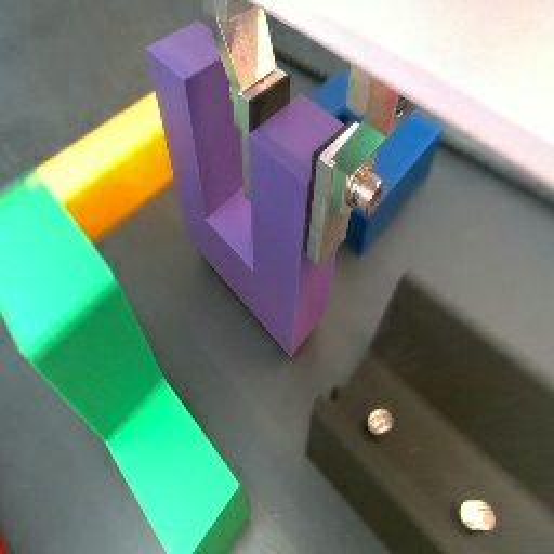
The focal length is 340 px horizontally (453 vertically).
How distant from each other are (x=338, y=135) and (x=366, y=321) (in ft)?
0.352

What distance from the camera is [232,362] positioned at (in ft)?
0.671

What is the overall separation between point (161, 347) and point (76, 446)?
2.34 inches

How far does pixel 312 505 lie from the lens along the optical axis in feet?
0.548

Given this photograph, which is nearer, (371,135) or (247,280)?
(371,135)

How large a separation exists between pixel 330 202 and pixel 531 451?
0.440 ft

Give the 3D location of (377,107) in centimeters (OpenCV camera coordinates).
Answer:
(3.5, -4.2, 11.0)

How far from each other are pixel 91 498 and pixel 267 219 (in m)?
0.138

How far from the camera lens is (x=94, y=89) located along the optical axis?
0.304 m

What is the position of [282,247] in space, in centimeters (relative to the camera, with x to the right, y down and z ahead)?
(0.6, -1.1, 15.9)

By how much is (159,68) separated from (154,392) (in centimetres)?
12.1

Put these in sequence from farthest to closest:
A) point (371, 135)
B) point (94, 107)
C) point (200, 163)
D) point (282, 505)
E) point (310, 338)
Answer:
point (94, 107) → point (310, 338) → point (200, 163) → point (282, 505) → point (371, 135)

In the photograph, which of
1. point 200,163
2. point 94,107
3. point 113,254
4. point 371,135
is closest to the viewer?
point 371,135

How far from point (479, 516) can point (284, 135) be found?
0.153 m

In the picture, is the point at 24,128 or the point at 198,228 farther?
the point at 24,128

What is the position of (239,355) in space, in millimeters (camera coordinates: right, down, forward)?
(-19, 35, 207)

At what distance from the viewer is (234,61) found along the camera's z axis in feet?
0.432

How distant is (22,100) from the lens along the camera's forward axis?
27.5 centimetres

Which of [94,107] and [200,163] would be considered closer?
[200,163]

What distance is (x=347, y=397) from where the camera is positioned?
0.186 meters

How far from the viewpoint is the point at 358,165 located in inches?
4.56

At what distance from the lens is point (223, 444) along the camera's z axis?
0.597ft

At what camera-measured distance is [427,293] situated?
179mm
